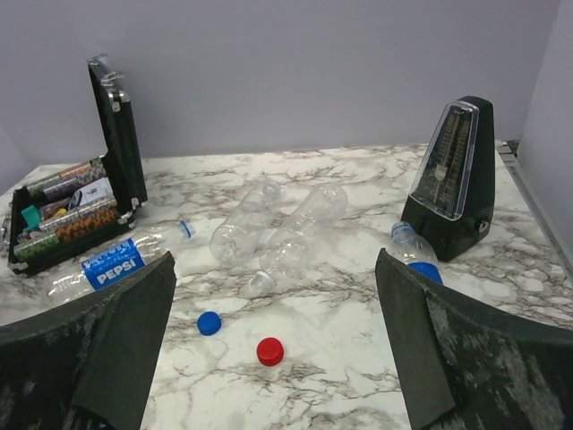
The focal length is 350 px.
in the photo, does the blue cap at x=209, y=322 have to go down or up to get to the bottle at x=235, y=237?
A. down
B. up
Answer:
B
to avoid bumping into the bottle, should the gripper go left or right?
A. left
B. right
Answer:
B
the move from the red cap at x=269, y=349 to the blue cap at x=209, y=322 in camera left/right, up/down, forward/back?
A. left by 8.0 cm, then up by 2.0 cm, then forward by 4.3 cm
B. right by 8.0 cm, then up by 2.0 cm, then forward by 4.3 cm
Answer:
A
Determine whether a 12 cm forward translation of the gripper moves the fingertips beyond the point level with the bottle.
A. Yes
B. No
Answer:
B
